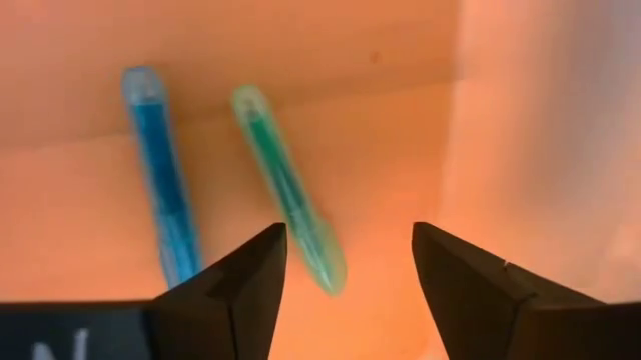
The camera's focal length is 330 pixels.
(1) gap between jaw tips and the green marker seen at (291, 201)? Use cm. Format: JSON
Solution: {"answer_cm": 2.7}
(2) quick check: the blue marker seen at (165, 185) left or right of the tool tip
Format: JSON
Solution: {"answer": "left"}
